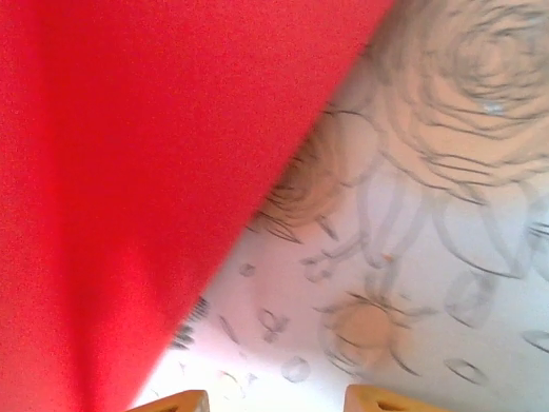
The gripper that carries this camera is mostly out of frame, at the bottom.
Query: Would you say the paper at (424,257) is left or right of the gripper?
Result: right
